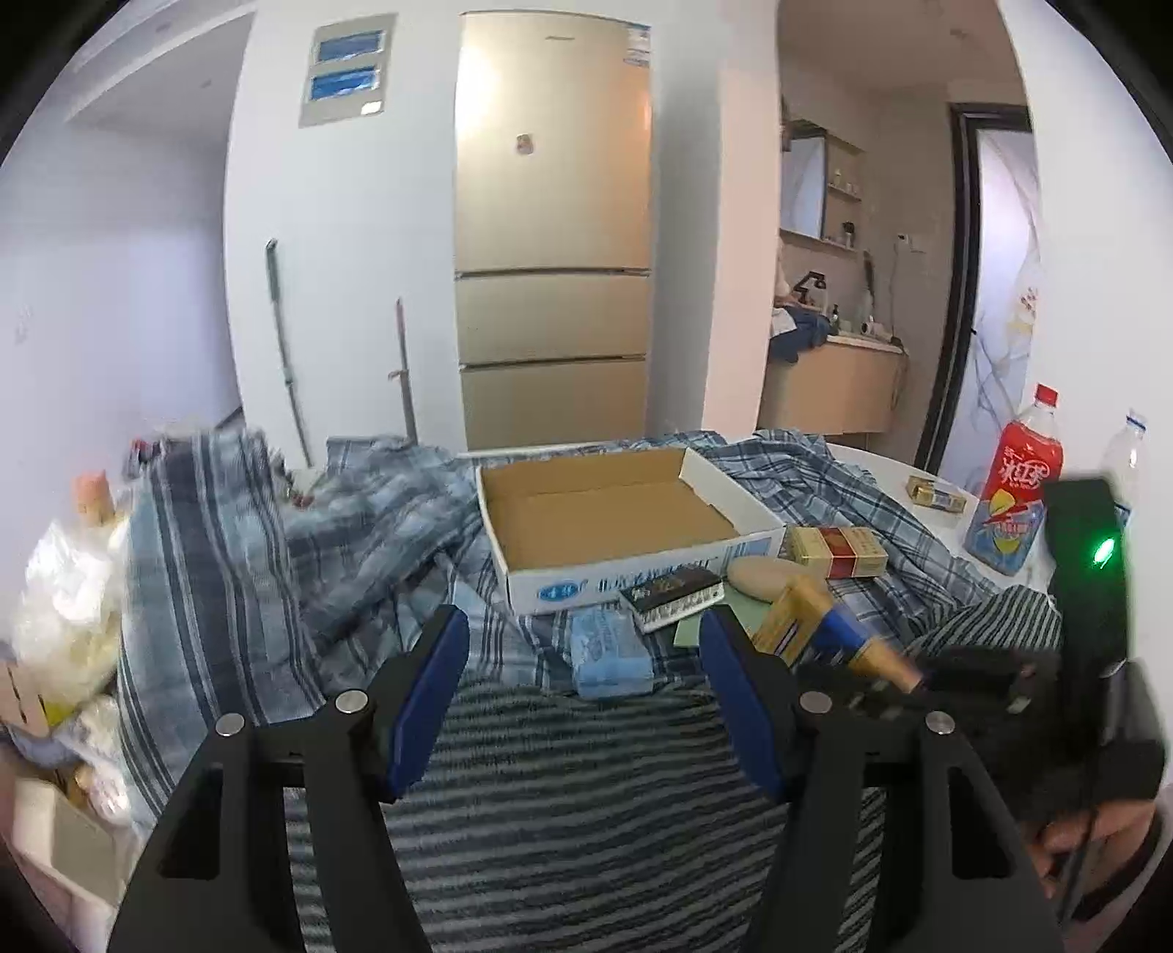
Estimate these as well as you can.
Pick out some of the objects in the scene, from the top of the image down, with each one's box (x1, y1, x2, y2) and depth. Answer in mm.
- gold refrigerator: [455, 12, 651, 449]; 845 mm
- white cardboard box: [476, 448, 785, 615]; 417 mm
- small gold box: [906, 475, 966, 514]; 484 mm
- small gold box: [785, 526, 888, 578]; 349 mm
- beige oval object: [727, 556, 820, 603]; 302 mm
- green card: [673, 582, 770, 648]; 287 mm
- blue plastic packet: [568, 606, 654, 699]; 235 mm

